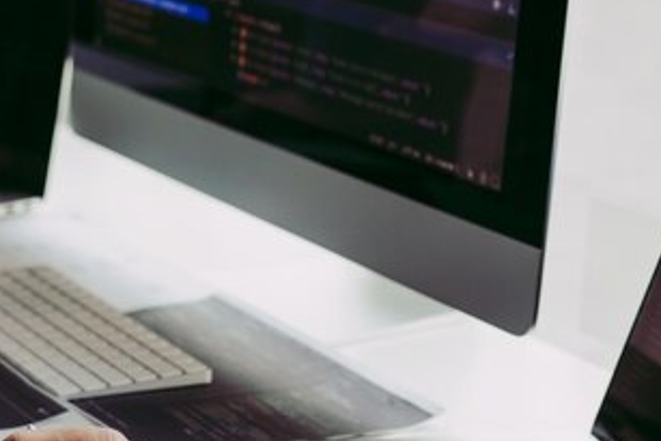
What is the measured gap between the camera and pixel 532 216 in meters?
1.14

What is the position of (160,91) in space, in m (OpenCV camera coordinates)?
(-0.18, -0.13, 1.54)

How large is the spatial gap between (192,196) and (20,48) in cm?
29

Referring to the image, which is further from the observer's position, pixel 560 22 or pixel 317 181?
pixel 317 181

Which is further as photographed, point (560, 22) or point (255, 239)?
point (255, 239)

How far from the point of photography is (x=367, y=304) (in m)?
1.48

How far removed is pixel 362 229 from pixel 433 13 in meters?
0.20

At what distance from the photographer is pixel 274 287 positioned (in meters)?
1.51

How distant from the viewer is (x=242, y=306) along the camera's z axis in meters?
1.41

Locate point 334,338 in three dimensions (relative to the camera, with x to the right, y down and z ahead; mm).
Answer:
(4, 110, 1382)

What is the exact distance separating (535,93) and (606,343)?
0.42 meters

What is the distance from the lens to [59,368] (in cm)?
119

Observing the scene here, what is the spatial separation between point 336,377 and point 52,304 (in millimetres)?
277

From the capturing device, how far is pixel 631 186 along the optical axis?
143 centimetres

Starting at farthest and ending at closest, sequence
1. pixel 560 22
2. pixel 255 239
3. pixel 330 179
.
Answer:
1. pixel 255 239
2. pixel 330 179
3. pixel 560 22

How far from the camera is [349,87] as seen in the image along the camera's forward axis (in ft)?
4.28

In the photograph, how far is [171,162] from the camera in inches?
60.3

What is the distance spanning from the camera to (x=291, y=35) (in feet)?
4.48

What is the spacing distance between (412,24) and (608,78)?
11.7 inches

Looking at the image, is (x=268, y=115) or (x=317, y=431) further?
(x=268, y=115)

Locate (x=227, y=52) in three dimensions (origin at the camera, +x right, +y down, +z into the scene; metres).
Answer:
(-0.10, -0.16, 1.44)

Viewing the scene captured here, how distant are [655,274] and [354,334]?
1.28ft

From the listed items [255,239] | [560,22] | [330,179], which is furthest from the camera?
[255,239]
